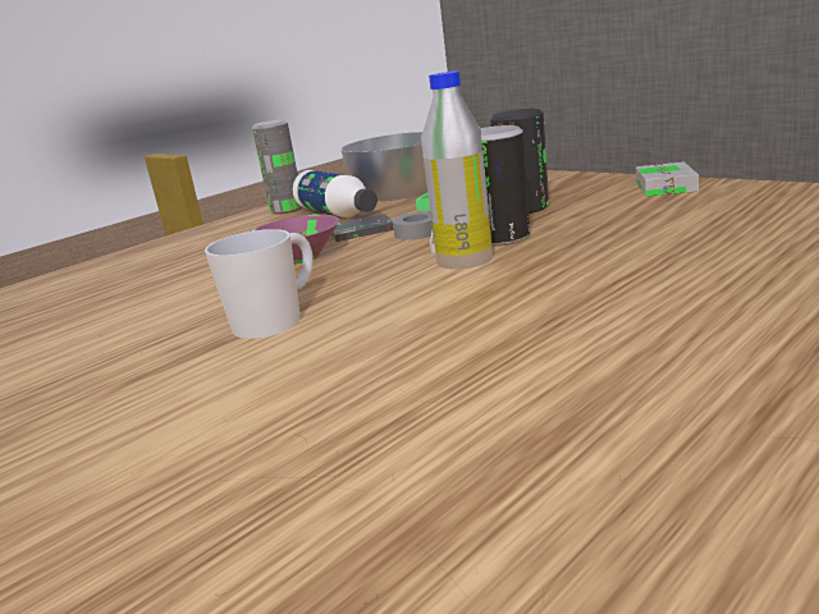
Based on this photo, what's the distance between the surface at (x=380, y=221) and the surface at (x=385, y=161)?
approximately 15.6 centimeters

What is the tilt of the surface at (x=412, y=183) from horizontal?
approximately 79°

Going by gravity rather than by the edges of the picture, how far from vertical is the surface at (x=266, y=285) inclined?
approximately 4°

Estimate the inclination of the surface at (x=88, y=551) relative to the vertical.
approximately 90°

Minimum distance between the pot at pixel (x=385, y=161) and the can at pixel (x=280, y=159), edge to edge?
approximately 7.2 centimeters

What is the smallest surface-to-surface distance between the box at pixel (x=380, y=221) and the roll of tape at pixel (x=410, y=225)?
approximately 1.0 centimeters

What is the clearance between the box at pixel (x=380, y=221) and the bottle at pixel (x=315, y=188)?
approximately 1.1 centimeters

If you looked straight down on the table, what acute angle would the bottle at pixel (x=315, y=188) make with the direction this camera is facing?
approximately 33°

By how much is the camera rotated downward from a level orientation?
approximately 22°

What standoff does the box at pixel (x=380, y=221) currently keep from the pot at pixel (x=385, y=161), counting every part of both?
approximately 11.2 centimeters

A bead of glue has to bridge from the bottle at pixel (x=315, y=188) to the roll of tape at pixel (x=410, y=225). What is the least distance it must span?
approximately 7.6 centimeters

